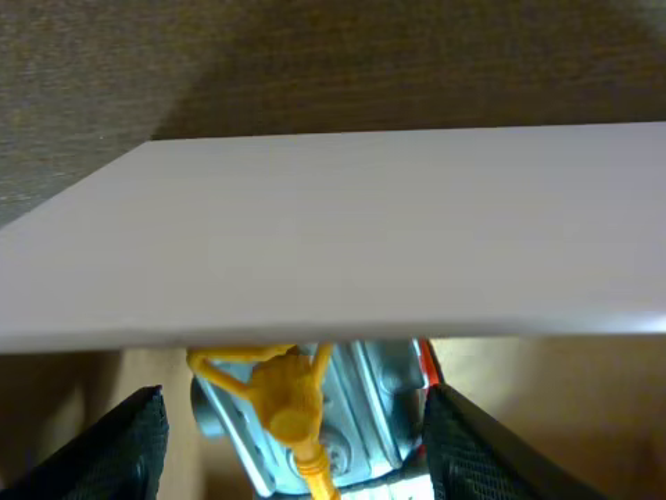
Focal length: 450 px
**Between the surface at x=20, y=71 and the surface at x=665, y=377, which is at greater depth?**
surface at x=665, y=377

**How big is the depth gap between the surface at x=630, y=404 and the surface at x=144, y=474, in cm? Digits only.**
10.3

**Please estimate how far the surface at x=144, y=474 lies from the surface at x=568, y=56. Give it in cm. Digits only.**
14.9

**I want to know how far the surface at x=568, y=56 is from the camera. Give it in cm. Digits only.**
13.2

